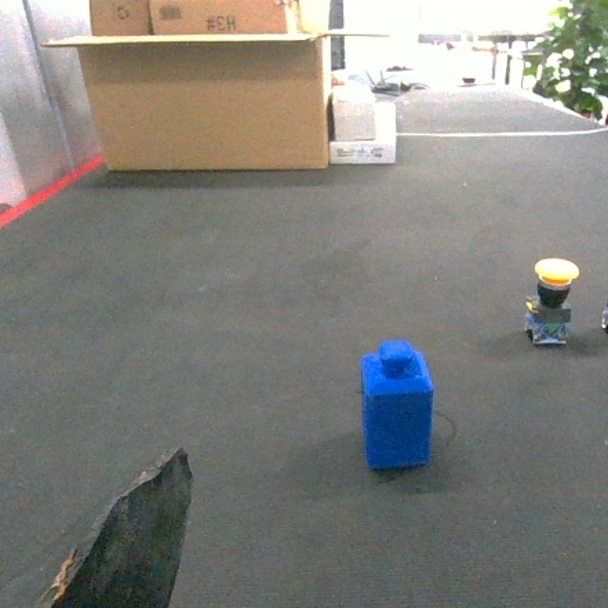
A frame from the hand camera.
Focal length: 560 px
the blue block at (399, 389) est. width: 4.6 cm.
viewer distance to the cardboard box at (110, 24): 103.1 cm.
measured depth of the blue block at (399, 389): 37.0 cm.
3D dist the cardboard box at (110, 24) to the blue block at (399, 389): 103.7 cm.
